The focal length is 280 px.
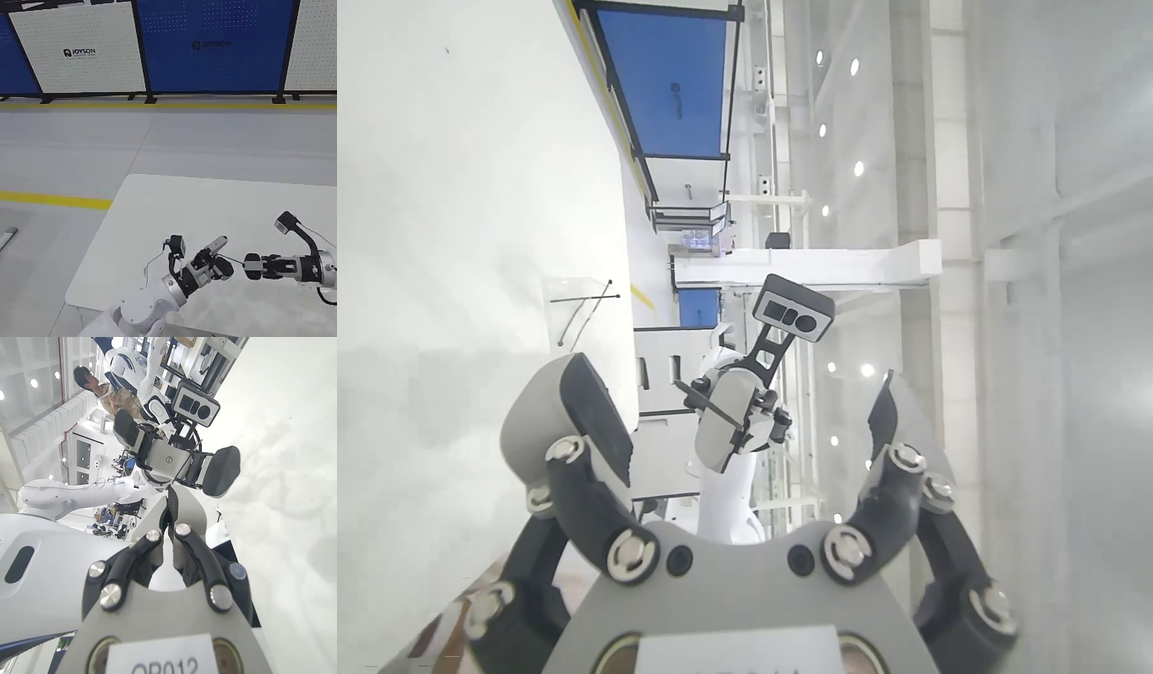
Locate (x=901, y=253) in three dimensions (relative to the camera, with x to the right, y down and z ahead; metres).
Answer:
(1.785, -1.009, 3.090)

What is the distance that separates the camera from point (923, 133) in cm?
328.7

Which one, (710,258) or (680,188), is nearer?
(680,188)

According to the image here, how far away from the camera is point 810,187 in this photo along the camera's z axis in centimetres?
452.3

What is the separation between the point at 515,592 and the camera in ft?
0.210

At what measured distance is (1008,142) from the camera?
2.858m

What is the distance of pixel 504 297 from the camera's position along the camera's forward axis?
0.235m

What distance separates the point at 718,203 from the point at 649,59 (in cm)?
128.3

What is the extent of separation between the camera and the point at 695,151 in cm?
222.1

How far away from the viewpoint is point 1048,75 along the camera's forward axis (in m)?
2.556

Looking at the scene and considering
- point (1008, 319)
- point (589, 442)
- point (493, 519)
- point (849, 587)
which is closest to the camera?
point (849, 587)

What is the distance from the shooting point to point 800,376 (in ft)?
15.874

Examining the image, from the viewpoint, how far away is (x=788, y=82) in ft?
14.457

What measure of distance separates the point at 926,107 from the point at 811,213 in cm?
170.9

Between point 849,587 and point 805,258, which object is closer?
point 849,587

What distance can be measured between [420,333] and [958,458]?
12.884 feet

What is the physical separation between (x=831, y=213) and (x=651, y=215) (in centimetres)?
282.2

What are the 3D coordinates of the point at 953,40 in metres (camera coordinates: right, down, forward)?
(2.294, -3.281, 3.042)

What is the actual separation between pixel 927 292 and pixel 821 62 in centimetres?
390.0

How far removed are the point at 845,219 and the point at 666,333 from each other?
3.863 m

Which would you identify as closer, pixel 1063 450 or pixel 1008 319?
pixel 1063 450

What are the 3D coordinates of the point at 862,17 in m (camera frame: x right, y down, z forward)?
(1.560, -4.118, 3.564)

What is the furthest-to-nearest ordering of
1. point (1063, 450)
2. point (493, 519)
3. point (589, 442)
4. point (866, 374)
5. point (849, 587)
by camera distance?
point (866, 374) > point (1063, 450) > point (493, 519) > point (589, 442) > point (849, 587)
